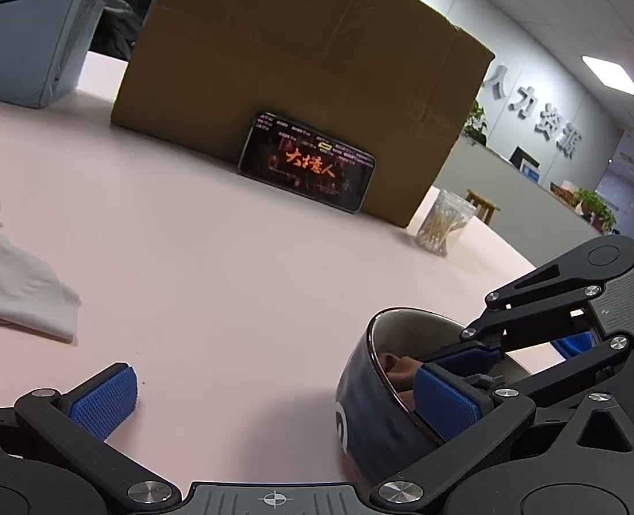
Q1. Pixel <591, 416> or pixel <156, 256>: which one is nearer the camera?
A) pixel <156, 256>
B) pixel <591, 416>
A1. B) pixel <591, 416>

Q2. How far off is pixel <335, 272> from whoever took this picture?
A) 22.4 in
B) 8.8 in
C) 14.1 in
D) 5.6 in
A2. C) 14.1 in

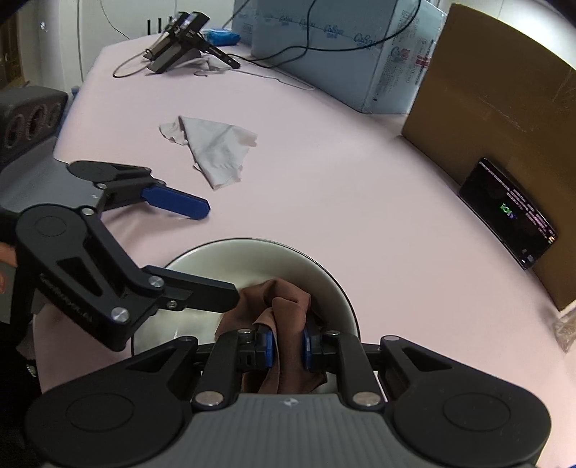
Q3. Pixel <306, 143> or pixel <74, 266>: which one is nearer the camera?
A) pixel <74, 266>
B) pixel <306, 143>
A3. A) pixel <74, 266>

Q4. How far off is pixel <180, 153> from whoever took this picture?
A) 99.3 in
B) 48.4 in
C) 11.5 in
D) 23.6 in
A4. C) 11.5 in

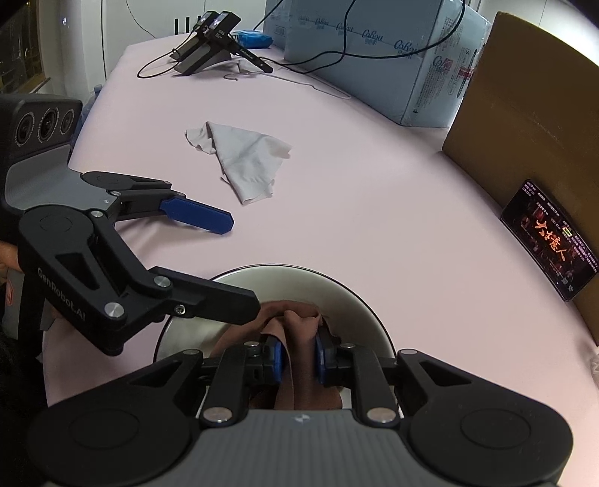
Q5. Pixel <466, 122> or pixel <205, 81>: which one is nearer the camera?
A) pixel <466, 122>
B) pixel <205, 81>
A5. A) pixel <466, 122>

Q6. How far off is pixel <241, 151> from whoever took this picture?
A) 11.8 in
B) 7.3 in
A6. A) 11.8 in

